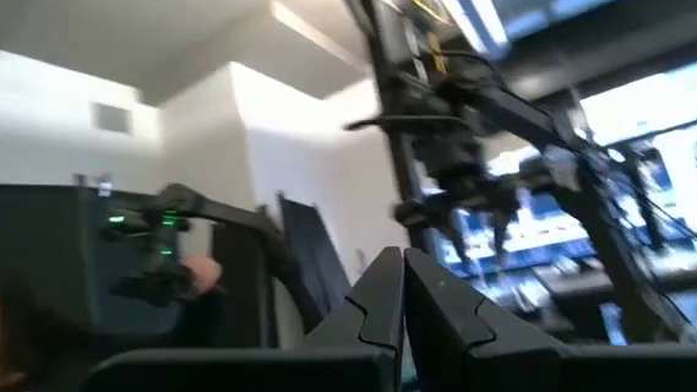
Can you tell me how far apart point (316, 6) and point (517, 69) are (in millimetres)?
1833

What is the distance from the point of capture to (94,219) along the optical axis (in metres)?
1.948

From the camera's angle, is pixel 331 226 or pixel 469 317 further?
pixel 331 226

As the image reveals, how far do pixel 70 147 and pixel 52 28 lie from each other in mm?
808

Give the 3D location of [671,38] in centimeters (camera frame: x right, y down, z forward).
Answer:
(253.5, -123.6, 293.7)

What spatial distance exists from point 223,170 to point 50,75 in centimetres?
139.6

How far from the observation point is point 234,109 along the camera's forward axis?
3354 millimetres

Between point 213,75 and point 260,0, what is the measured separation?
852 mm

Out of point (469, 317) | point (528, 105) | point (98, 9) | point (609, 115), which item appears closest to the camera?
point (469, 317)

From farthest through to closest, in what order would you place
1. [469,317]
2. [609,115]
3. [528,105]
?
1. [609,115]
2. [528,105]
3. [469,317]

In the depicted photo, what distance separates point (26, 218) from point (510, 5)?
3.298 metres

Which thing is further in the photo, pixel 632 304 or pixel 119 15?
pixel 119 15

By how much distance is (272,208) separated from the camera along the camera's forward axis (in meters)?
3.213

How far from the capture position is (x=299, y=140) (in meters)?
3.824

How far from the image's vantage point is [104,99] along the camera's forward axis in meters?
3.307

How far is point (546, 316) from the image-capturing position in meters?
1.108

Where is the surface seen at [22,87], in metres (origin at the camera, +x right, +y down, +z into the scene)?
(-2.257, -0.752, 2.847)

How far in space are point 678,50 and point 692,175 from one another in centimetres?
99.4

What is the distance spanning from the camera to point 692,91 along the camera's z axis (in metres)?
3.001

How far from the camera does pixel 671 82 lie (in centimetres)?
307.0

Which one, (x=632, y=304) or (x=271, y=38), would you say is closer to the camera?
(x=632, y=304)

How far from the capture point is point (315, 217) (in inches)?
139.84

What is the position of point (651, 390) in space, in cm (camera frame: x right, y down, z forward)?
(2.8, 1.8, 3.5)
